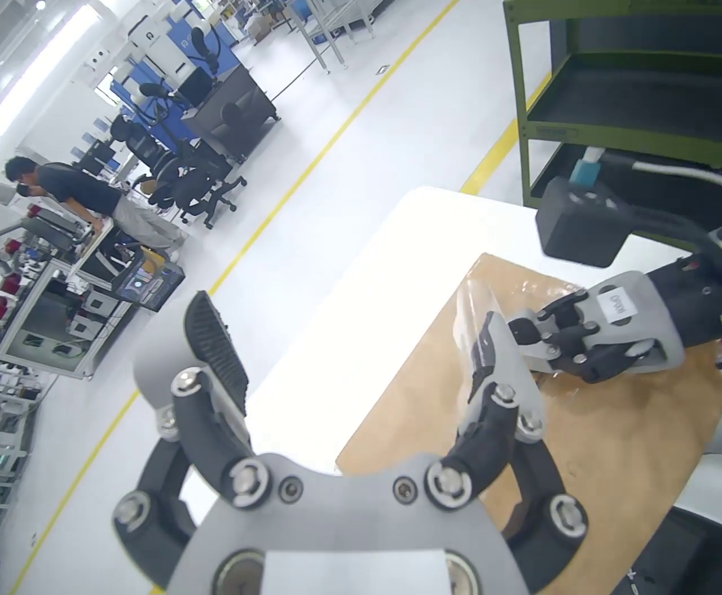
<question>does the spot at pixel <86, 282> exceed 1 m in distance from the camera
Yes or no?</question>
<answer>yes</answer>
<question>Depth-wise, which is further back, the spot at pixel <156, 105> or the rack at pixel <557, 132>?</question>
<answer>the spot at pixel <156, 105></answer>
<question>I need to know which of the spot at pixel <484, 449> and the spot at pixel <73, 337> is farther from the camera.</question>
<answer>the spot at pixel <73, 337></answer>
<question>Can you tell how far the spot at pixel <287, 138> is from the camera?</question>
<answer>2.70 m</answer>
<question>what depth is the spot at pixel <118, 434> at</question>
<answer>2.02 m</answer>
<question>Estimate depth: the spot at pixel <472, 151>.</question>
<answer>1.44 m</answer>
